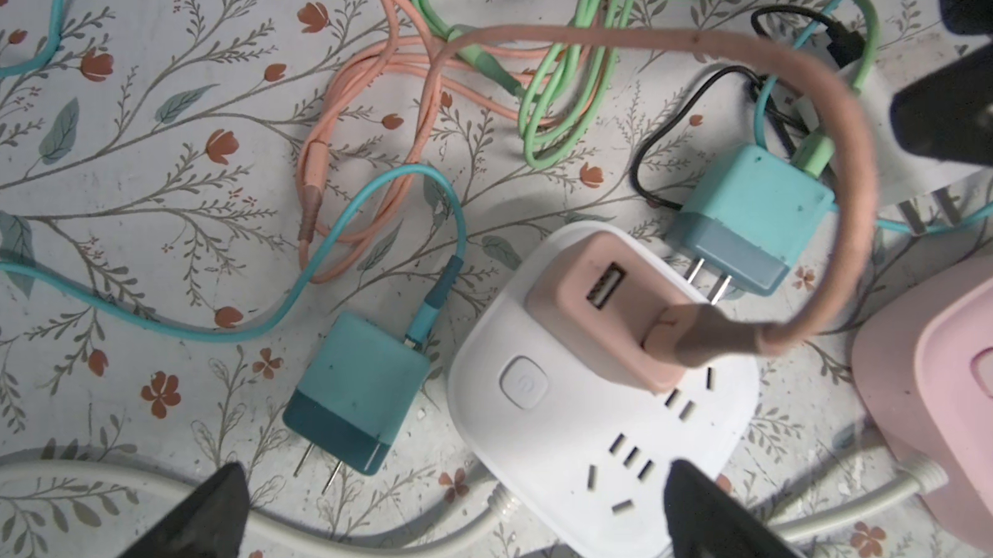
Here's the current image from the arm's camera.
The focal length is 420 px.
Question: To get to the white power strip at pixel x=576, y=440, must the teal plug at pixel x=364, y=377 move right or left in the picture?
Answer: Right.

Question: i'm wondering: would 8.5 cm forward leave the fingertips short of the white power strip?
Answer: No.

